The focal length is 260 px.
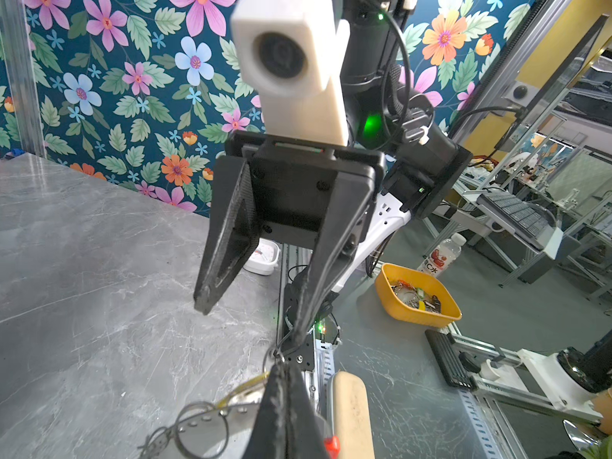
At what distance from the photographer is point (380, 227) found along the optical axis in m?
0.455

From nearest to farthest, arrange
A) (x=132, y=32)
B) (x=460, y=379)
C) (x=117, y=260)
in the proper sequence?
(x=117, y=260) < (x=132, y=32) < (x=460, y=379)

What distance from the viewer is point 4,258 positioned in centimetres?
41.1

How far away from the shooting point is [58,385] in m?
0.330

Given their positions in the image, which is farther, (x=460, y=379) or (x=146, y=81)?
(x=460, y=379)

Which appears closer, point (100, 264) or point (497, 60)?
point (100, 264)

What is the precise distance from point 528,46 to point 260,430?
80.2cm

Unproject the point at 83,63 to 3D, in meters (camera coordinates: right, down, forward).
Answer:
(-0.522, -0.365, 0.566)

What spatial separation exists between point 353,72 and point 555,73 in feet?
1.646

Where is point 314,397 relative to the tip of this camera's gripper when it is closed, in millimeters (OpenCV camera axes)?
(22, 233, 370)

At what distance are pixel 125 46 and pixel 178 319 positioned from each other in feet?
1.901

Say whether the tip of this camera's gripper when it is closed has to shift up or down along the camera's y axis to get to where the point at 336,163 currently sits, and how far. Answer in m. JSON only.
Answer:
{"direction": "up", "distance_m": 0.088}

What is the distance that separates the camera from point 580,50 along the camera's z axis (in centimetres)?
45.6

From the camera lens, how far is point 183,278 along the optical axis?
541 millimetres

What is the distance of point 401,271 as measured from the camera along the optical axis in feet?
2.728

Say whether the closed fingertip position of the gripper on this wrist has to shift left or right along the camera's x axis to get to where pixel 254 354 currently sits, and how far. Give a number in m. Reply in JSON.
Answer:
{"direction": "left", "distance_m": 0.094}

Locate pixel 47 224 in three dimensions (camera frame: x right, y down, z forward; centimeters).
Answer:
(-53.6, -1.1, 49.3)

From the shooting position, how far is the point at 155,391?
1.234 ft

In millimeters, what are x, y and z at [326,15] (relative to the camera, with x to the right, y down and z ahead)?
(7, -75, 98)

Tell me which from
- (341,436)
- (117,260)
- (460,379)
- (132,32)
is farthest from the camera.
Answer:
(460,379)

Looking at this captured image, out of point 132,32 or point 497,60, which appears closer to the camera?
point 132,32

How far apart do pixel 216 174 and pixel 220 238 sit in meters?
0.039

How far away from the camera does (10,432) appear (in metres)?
0.280

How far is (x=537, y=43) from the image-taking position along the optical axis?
57.2 centimetres

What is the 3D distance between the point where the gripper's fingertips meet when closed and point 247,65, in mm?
120

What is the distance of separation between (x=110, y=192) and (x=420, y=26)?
2.656ft

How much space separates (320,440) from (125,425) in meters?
0.425
